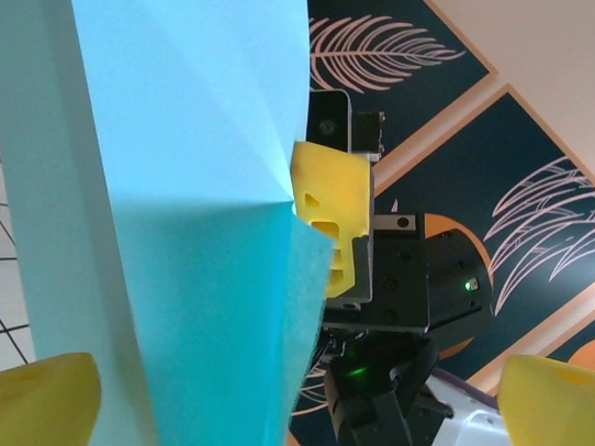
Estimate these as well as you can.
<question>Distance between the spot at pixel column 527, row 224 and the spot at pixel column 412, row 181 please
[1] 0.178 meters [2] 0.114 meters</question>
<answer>1</answer>
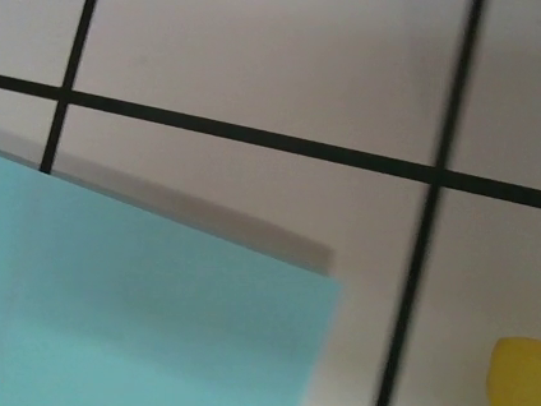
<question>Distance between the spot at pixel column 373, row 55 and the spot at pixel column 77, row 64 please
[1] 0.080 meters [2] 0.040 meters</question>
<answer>1</answer>
